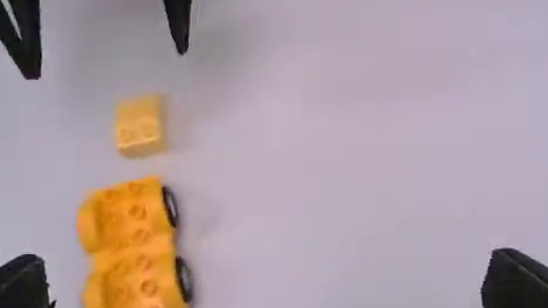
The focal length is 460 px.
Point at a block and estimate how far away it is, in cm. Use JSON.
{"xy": [139, 116], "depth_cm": 33.1}
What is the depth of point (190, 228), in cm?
30.9
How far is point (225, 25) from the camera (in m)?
0.392
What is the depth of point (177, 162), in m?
0.334
